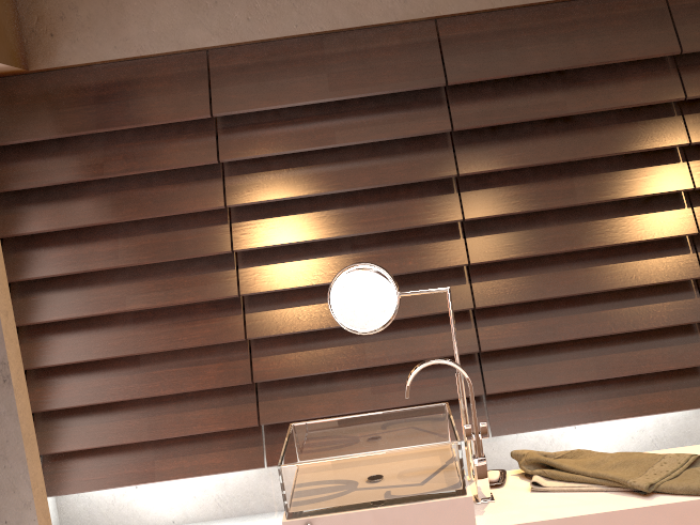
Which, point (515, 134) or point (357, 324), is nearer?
point (357, 324)

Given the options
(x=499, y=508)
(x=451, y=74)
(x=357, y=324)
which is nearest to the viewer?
(x=499, y=508)

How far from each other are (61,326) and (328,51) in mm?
1645

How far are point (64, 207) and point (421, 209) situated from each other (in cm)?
150

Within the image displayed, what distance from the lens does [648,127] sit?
13.0ft

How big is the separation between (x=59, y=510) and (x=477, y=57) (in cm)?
273

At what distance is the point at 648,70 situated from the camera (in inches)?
156

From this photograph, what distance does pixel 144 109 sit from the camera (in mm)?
3982

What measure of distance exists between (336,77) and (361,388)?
133 centimetres

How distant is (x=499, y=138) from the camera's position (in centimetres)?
400

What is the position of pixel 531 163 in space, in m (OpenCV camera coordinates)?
(0.76, -0.42, 3.94)

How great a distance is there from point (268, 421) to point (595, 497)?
2.12 m

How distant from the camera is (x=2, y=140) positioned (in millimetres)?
3978

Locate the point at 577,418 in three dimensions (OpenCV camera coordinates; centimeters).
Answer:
(99, 68, 407)

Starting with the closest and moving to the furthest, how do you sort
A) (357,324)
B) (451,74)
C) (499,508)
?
(499,508) < (357,324) < (451,74)

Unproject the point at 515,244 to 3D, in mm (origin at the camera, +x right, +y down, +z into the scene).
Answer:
(705, -77, 4008)

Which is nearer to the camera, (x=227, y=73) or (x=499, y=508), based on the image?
(x=499, y=508)

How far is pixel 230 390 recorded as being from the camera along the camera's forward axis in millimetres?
4157

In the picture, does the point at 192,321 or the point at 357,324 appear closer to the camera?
the point at 357,324

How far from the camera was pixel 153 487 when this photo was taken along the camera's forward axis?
431 centimetres

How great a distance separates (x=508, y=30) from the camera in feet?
13.1

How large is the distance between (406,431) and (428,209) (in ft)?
5.66

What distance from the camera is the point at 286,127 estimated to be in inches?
157
